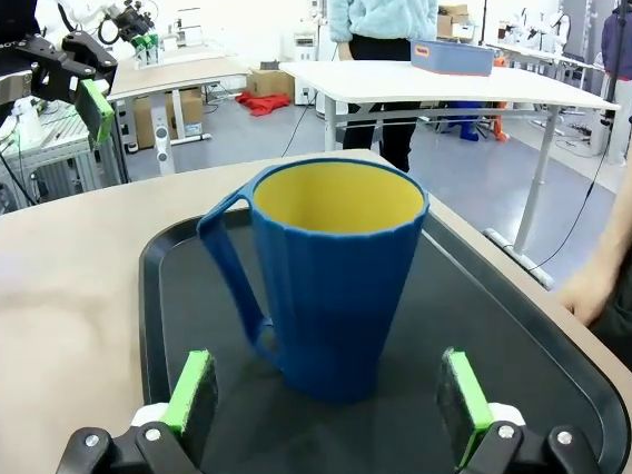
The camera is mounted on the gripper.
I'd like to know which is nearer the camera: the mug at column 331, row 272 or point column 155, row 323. the mug at column 331, row 272
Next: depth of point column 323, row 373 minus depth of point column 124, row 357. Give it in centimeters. around -4.6 centimetres
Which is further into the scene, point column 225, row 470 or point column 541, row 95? point column 541, row 95
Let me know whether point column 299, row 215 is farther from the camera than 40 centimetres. no
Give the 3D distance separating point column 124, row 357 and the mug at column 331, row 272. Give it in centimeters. around 17.7 centimetres
